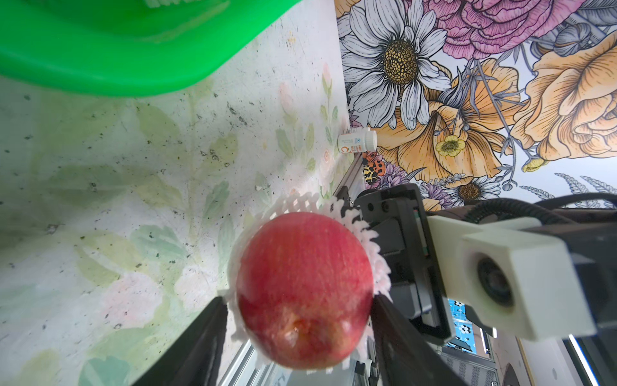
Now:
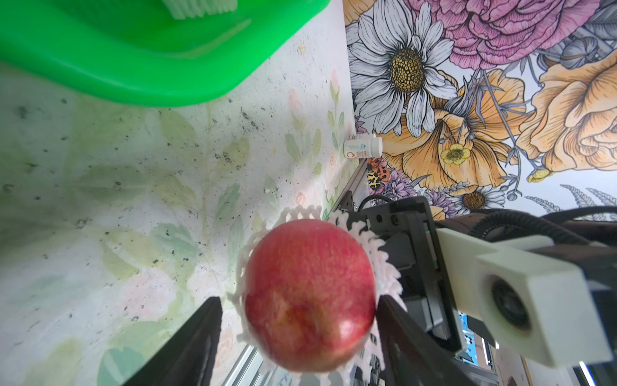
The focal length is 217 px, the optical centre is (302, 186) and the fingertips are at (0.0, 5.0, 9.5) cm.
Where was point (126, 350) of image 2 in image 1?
[109, 359]
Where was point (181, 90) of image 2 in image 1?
[154, 77]
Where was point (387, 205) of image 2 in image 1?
[379, 193]
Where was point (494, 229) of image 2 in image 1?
[485, 217]
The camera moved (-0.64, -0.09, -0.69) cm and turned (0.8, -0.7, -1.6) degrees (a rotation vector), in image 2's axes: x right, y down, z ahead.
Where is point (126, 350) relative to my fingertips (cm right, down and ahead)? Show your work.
In image 1: (109, 359)
Lens distortion: small
Without the rotation = (109, 359) rotated by (-0.8, 0.7, 1.6) degrees = (107, 357)
Shift in x = 107 - 126 = -19 px
Pixels from centre = 107 - 302 = -195 px
Depth = (focal length * move right - pixels from centre * move ahead) / shift = (217 * (-0.64) - (-195) * (-0.69)) / (-19) = (-138.88 - 134.55) / (-19) = -273.43 / (-19) = 14.4 cm
Right of the camera ≈ -11.7 cm
Down from the camera ≈ 10.2 cm
From the fingertips = (right, down, depth) - fingertips = (-11.7, 10.2, 14.4) - (0.0, 5.0, 9.5) = (-11.7, 5.2, 4.9) cm
If I closed now, would that point be between the fingertips? no
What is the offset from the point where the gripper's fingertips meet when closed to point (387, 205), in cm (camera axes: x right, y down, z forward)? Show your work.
In image 1: (379, 193)
Lens distortion: small
Without the rotation = (379, 193) rotated by (-0.8, 0.7, 1.6) degrees = (382, 198)
Shift in y = 198 - 205 = -7 px, too small to triangulate
Estimated depth ≈ 17.4 cm
Right of the camera = (x - centre x) * depth / focal length = (387 - 302) * 17.4 / 217 = 6.8 cm
Down from the camera = (y - centre y) * depth / focal length = (205 - 186) * 17.4 / 217 = 1.5 cm
From the fingertips = (right, down, depth) - fingertips = (6.8, 1.5, 17.4) - (0.0, 5.0, 9.5) = (6.8, -3.5, 7.9) cm
If I closed now, would that point be between the fingertips? no
